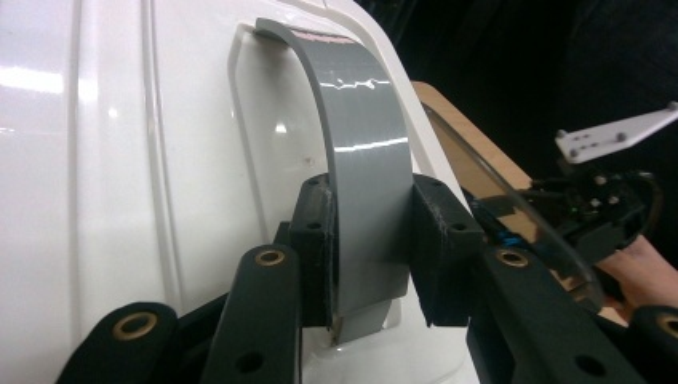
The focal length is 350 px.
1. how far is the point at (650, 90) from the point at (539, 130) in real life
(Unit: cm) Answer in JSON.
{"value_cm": 31.9}
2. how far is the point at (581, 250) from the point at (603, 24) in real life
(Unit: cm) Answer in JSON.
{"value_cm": 122.8}
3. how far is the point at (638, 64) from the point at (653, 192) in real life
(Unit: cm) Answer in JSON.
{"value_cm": 111.7}
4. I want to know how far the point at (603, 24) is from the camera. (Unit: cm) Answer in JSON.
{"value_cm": 111.8}
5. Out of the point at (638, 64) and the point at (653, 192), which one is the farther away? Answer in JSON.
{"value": "point at (638, 64)"}
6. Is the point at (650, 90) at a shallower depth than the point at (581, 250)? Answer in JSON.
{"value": false}
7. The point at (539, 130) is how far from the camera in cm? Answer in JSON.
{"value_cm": 128.6}
